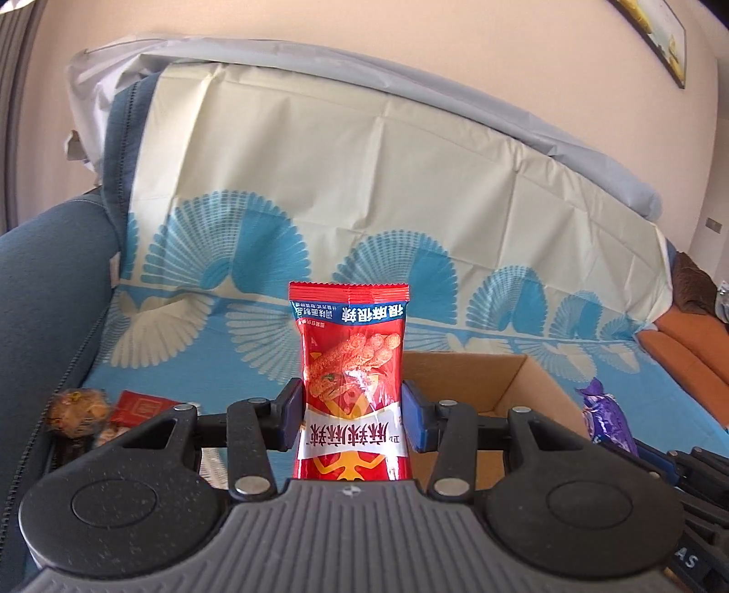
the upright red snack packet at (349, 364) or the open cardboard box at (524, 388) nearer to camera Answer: The upright red snack packet is nearer.
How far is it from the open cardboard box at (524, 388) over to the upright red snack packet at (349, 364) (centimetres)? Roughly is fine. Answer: Straight line: 35 centimeters.
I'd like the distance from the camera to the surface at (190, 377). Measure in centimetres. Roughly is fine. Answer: Close to 40 centimeters.
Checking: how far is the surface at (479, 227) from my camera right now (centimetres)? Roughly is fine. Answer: I'd estimate 63 centimeters.
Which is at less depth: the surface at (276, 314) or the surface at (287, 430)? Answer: The surface at (287, 430) is in front.
